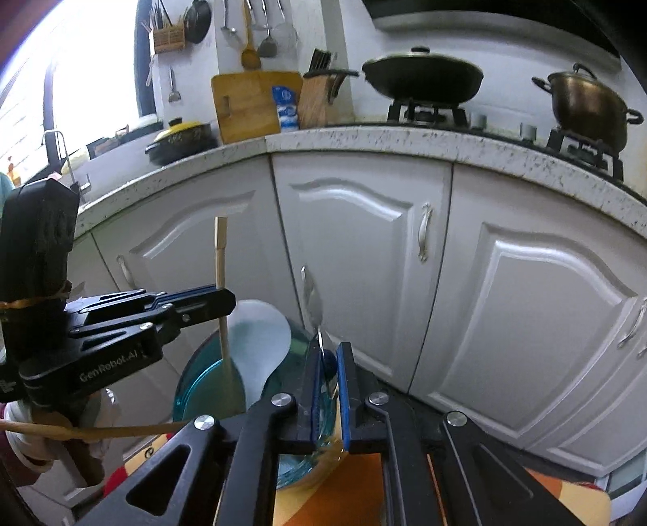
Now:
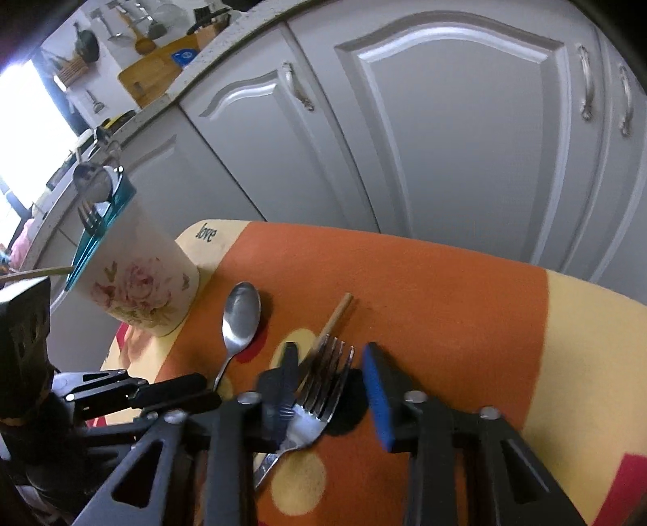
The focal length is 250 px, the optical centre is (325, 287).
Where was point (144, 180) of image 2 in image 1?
[205, 226]
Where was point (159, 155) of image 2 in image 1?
[230, 206]
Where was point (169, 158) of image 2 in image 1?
[239, 214]
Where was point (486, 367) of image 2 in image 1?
out of view
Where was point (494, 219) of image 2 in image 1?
[518, 393]
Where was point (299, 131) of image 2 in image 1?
[396, 268]
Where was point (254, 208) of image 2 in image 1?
[294, 294]
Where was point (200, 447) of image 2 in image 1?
on the gripper
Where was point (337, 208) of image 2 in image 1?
[386, 340]
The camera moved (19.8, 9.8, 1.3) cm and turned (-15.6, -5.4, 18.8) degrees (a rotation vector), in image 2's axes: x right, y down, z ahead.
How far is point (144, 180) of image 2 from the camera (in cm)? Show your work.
Match in image 1: (205, 226)
Lens distortion: too large to triangulate
Depth by eye ≈ 48.9 cm
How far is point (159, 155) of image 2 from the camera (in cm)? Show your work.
Match in image 1: (230, 206)
Lens distortion: too large to triangulate
Depth by eye ≈ 49.9 cm
